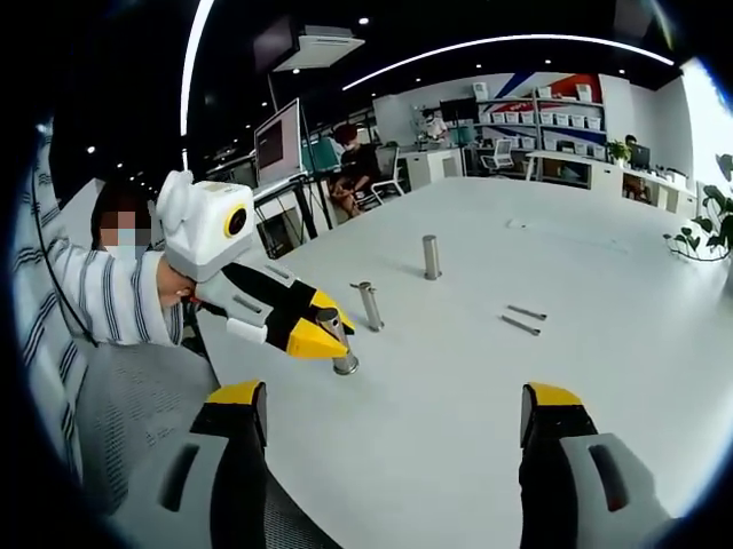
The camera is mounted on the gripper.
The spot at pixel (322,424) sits 0.188 meters from the camera.
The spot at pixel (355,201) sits 2.222 meters from the camera.
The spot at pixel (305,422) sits 0.191 meters from the camera.
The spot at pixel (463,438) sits 0.153 meters from the camera.
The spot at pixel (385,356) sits 0.249 meters from the camera.
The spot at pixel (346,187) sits 2.180 meters from the camera.
